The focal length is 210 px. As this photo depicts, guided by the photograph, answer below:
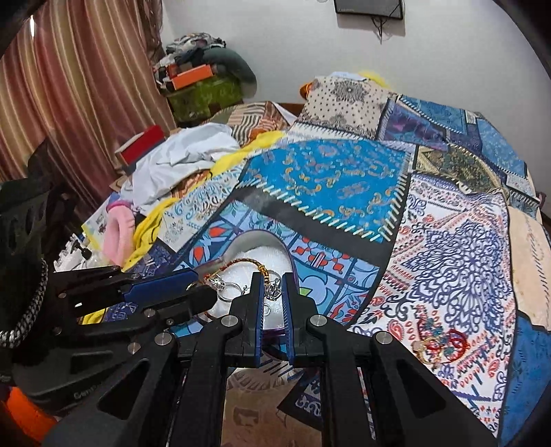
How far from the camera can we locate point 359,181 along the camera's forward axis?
25.7cm

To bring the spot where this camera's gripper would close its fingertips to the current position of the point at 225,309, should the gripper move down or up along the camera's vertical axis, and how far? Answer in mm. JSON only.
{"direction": "down", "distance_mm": 27}

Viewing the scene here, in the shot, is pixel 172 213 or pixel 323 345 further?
pixel 172 213

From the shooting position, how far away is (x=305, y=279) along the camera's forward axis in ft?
0.623

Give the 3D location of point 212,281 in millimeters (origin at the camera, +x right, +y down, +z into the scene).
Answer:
(-47, 46, 173)

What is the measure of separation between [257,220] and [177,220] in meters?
0.160

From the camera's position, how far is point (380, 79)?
3.120 ft

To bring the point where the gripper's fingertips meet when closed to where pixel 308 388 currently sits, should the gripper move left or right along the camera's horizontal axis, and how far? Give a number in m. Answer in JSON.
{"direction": "right", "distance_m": 0.022}

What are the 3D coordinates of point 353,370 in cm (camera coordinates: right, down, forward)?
(2.6, 4.4, 5.1)

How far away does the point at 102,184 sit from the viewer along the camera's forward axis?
1.202 metres

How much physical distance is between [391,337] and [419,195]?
0.233m

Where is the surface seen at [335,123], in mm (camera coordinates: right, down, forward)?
(171, -265, 474)

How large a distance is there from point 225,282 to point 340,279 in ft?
0.336

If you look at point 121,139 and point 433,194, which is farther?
point 121,139

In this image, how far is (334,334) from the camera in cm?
6.9

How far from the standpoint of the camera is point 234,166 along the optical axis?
30.9 cm

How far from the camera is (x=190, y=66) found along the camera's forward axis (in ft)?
3.520

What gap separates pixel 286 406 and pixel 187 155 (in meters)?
0.707

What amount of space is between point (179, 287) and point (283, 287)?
3.23 inches

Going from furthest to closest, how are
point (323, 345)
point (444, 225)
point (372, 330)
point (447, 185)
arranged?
point (447, 185) > point (444, 225) > point (372, 330) > point (323, 345)

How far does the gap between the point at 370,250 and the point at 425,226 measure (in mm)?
77

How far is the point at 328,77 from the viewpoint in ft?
1.615

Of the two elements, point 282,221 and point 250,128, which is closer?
point 282,221

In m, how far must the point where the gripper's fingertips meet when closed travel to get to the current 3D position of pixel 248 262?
0.058

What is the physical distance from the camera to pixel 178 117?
4.764 ft

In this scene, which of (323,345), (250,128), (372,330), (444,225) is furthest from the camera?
(250,128)

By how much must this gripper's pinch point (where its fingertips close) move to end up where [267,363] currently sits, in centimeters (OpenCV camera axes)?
(-0.1, 6.6, 0.8)
